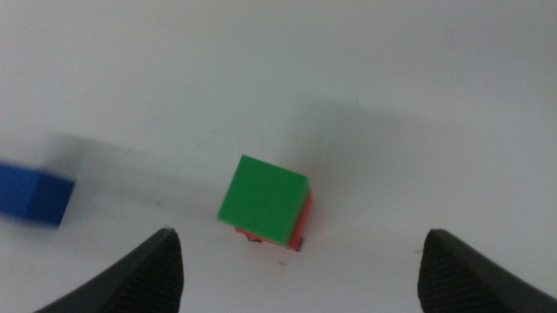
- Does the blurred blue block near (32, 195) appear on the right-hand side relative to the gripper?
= No
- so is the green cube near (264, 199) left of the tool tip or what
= Yes
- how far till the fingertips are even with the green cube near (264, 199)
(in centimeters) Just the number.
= 14
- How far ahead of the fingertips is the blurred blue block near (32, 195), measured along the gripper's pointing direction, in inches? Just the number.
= 9
